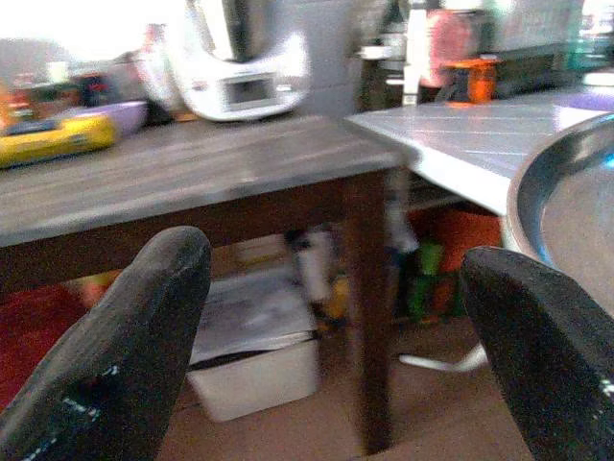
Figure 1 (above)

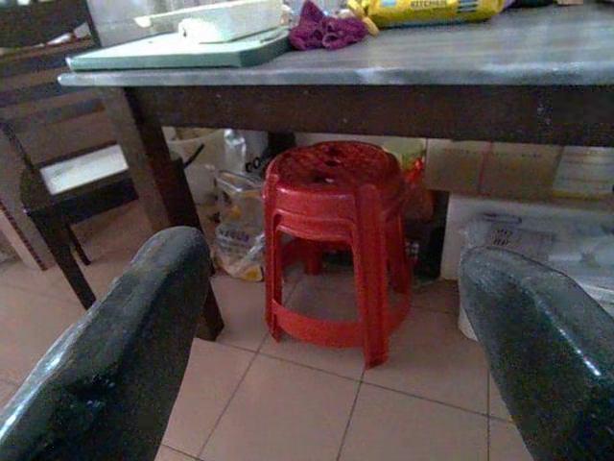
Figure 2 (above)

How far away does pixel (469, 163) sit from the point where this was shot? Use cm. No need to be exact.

95

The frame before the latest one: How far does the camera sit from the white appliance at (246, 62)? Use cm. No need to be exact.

83

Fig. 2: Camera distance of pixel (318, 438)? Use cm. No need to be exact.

81

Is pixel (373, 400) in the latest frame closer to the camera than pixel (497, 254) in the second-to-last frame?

No

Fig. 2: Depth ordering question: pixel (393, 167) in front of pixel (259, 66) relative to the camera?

No

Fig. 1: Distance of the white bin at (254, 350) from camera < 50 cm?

No

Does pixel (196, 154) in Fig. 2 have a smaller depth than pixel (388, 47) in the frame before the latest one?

No

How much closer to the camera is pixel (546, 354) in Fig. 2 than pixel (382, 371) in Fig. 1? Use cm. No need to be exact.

69

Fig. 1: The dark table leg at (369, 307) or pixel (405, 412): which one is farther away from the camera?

pixel (405, 412)

